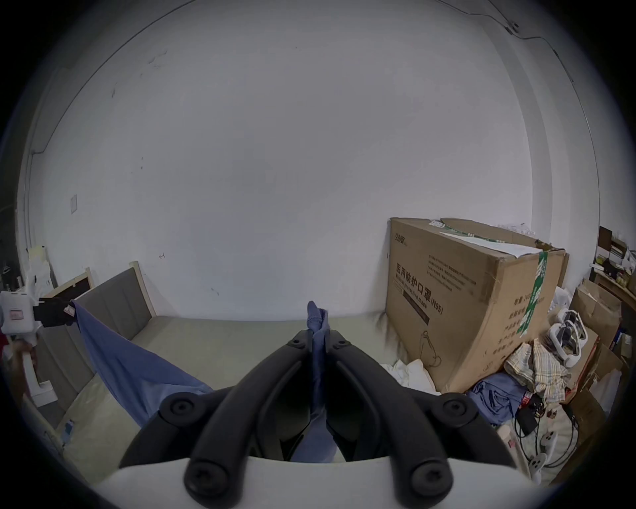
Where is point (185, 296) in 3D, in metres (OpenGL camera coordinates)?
(-0.796, -0.245, -0.935)

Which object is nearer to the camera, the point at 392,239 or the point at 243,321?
the point at 392,239

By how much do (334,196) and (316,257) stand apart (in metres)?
0.295

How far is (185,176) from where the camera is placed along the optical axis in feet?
2.462

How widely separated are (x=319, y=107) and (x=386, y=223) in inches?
24.72

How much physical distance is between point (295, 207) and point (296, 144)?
286 mm

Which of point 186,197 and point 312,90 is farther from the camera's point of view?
point 186,197

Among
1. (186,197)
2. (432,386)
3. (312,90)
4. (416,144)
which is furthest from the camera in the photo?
(186,197)

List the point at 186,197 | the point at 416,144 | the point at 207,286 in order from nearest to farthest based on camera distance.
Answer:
1. the point at 416,144
2. the point at 186,197
3. the point at 207,286

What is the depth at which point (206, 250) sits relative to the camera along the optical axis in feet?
2.840

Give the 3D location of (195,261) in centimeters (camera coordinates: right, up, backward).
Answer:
(-65.8, -3.6, -88.0)

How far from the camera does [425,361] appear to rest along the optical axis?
1.702ft

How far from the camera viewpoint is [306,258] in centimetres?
89.1

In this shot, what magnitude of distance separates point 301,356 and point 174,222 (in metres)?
1.082

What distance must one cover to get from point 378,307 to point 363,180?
26.06 inches

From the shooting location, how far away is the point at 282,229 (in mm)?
849

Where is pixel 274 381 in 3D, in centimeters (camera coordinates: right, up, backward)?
(-1.7, -4.9, -6.1)

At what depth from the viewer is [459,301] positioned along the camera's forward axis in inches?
15.20

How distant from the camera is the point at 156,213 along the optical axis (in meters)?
0.793

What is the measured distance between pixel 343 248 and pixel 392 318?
0.436m

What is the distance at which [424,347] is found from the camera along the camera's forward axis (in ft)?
1.789

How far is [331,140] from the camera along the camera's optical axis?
2.408ft
